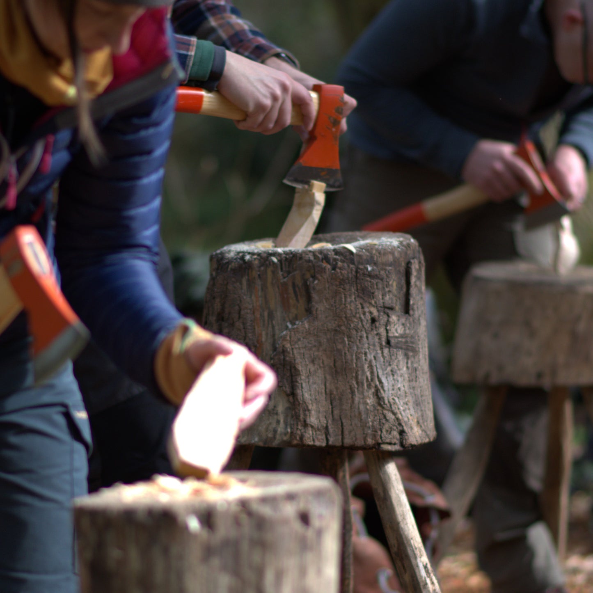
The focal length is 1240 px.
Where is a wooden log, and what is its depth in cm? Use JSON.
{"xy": [332, 338], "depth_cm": 168.1}
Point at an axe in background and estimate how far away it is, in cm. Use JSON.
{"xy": [476, 198], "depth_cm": 245.0}
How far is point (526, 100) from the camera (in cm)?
247.5
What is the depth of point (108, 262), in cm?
134.9
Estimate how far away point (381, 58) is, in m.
2.432
